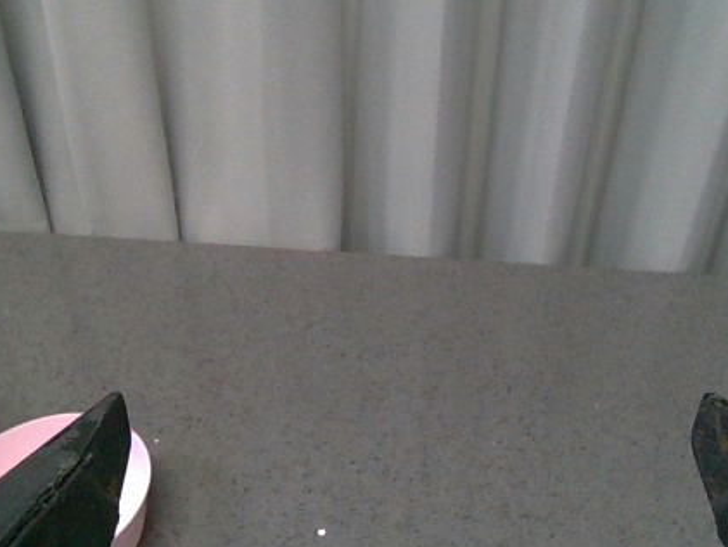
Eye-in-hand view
**Please compare the point at (431, 317) and the point at (592, 534) and say which is nearer to the camera.**
the point at (592, 534)

**At what distance from the camera does the curtain at (343, 38) appear? Roughly is fine.**
roughly 0.62 m

**Where along the depth axis is the point at (370, 99), counting from the camera? Roughly is fine.**
roughly 0.65 m

**How far are the point at (656, 141) and the curtain at (343, 38) from each other? Roughly is fine.**
roughly 0.32 m

**Please tell me the depth of the point at (512, 0) as seen from the camera. Roughly is fine.**
roughly 0.62 m

